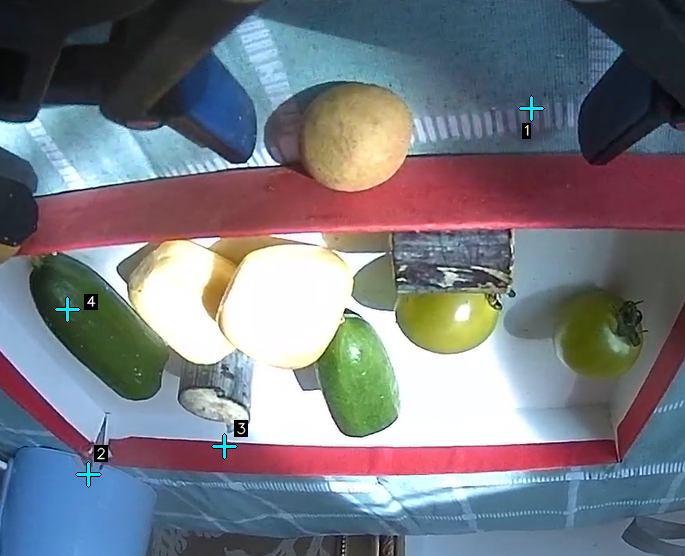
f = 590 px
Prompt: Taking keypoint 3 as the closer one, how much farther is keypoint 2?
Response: Roughly 13.5 cm.

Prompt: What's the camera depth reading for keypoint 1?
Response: It's roughly 15.7 cm from the lens.

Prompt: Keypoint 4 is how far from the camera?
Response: 22.3 cm.

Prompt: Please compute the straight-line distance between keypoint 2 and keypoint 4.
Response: I'd say 31.2 cm.

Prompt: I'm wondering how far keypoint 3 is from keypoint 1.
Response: 25.9 cm or so.

